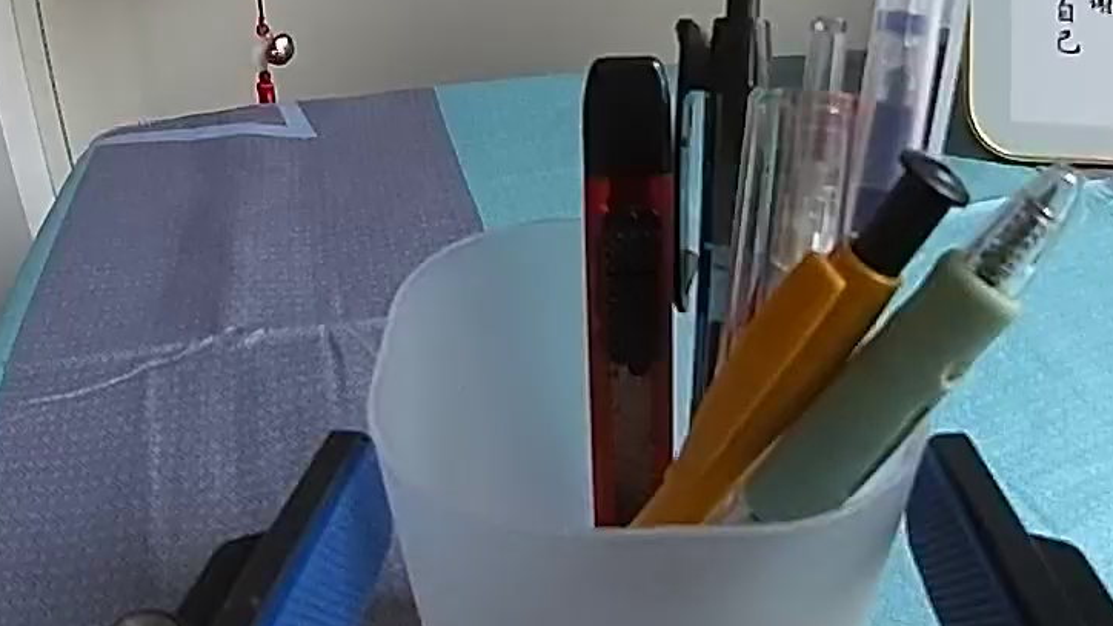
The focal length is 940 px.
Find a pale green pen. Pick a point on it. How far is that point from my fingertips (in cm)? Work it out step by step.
Where the fingertips would meet: pixel (661, 456), depth ≈ 13.1 cm
Pale green pen: pixel (903, 376), depth ≈ 10.3 cm
Ahead = object depth - fingertip depth = 10.3 - 13.1 = -2.8 cm
Right of the fingertips ≈ 2.7 cm
Down from the fingertips ≈ -1.6 cm
Distance = sqrt(ahead^2 + right^2 + down^2) = sqrt((-2.8)^2 + 2.7^2 + (-1.6)^2) = 4.2 cm
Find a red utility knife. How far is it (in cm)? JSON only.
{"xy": [629, 283], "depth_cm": 13.5}
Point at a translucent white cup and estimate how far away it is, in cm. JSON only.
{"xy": [657, 591], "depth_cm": 9.7}
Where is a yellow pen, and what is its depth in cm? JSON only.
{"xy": [780, 360], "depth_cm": 11.1}
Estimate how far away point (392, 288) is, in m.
0.296
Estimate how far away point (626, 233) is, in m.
0.133
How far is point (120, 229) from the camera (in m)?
0.318
